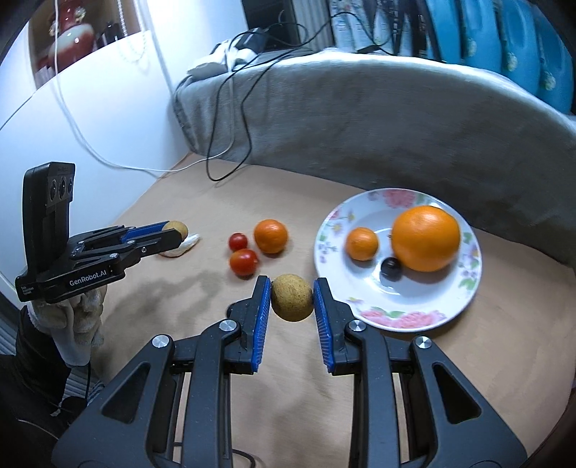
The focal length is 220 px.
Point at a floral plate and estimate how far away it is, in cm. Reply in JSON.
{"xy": [421, 301], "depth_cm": 17.6}
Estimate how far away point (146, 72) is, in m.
0.338
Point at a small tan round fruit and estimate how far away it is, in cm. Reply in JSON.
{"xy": [292, 304], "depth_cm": 11.2}
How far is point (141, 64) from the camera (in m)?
0.317
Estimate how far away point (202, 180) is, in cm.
43.2
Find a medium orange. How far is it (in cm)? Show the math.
Location: (270, 234)
Endpoints: (254, 236), (288, 236)
Apparent span = 288 - 254 = 34 px
Actual span ≈ 3.9 cm
Depth = focal length · actual span / apparent span = 220 · 3.9 / 34 = 25.2 cm
